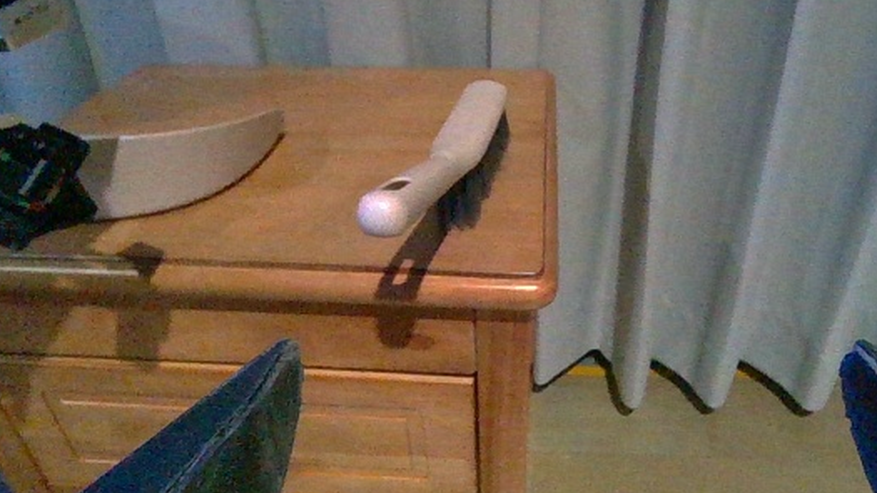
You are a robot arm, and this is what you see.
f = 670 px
In the gripper's forward direction, the gap from the tips to the small hand brush measures 30.3 cm.
The left-right offset of the panelled drawer at (403, 341) with respect to the end effector is 8.5 cm left.
The axial distance from the jaws to the panelled drawer at (403, 341) is 28.1 cm.
The arm's lateral step to align the jaws with the small hand brush is 4.6 cm left.
